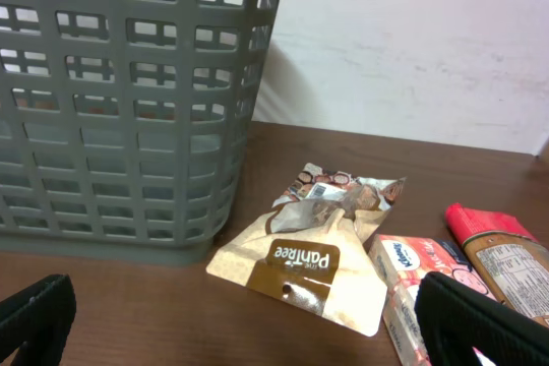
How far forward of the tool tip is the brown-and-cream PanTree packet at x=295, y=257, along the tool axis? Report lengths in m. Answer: 0.175 m
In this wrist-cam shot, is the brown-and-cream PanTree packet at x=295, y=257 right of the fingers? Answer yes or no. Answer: Yes
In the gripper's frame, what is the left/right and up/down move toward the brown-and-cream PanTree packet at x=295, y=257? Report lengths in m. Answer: Right 0.046 m / down 0.118 m
